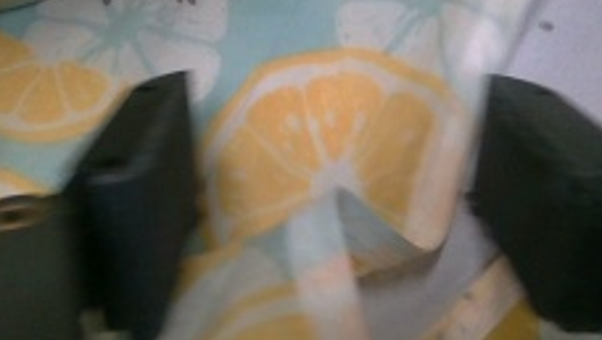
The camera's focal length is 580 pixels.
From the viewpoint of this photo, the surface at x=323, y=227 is 3.3 inches away.
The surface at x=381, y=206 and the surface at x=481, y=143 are 0.8 inches apart.
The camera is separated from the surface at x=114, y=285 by 3.0 inches.
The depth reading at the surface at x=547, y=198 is 3.0 inches.
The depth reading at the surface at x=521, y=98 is 3.5 inches.
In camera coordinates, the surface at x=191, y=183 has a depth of 3.8 inches.
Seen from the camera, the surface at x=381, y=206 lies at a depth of 4.0 inches.
